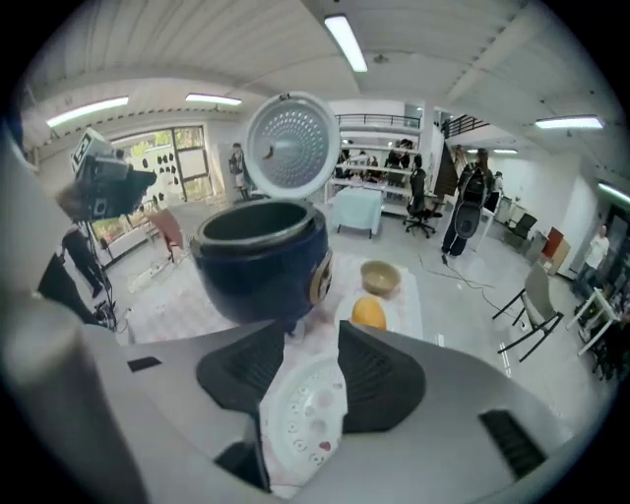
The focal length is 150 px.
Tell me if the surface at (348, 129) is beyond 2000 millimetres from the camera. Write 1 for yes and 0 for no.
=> 1
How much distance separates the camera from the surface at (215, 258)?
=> Its depth is about 17.6 centimetres.
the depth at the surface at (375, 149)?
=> 258.8 centimetres.
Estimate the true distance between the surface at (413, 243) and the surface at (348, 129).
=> ~276.6 centimetres
